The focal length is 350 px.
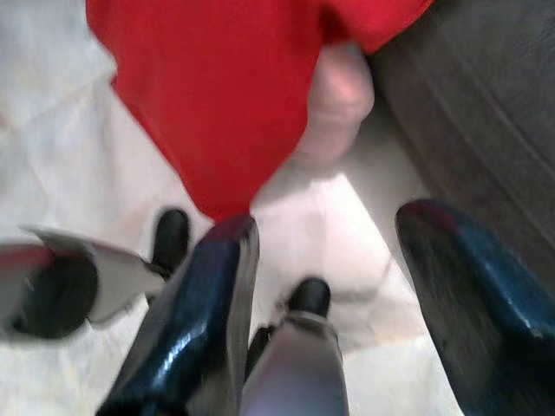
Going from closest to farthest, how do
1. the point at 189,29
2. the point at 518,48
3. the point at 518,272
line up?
the point at 518,272
the point at 518,48
the point at 189,29

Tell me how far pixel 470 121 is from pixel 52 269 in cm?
36.0

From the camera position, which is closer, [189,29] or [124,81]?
[189,29]

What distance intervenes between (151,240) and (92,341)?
0.228 m

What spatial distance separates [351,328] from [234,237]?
60.6 cm

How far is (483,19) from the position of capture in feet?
0.743

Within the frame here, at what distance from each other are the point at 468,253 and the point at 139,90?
44.3cm

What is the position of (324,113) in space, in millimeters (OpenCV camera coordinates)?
(48, -95, 350)

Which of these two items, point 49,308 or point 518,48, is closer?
point 518,48

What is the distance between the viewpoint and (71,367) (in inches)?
26.78

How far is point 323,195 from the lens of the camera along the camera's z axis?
2.087 ft

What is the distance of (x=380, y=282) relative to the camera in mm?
622

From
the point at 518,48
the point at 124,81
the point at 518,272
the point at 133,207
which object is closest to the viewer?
the point at 518,272

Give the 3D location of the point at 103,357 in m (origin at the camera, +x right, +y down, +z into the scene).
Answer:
(-0.335, 0.290, 0.673)

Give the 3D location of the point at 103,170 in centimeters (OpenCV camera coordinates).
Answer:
(-34.1, -7.3, 68.3)

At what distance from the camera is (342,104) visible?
0.336m

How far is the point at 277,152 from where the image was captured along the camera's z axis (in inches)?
14.73

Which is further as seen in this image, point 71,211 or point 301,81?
point 71,211

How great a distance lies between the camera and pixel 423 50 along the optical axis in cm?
26.9

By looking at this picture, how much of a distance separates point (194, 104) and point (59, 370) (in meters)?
0.641

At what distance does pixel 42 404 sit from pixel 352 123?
31.02 inches

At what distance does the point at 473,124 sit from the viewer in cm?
27.0

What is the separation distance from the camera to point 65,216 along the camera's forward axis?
693 mm
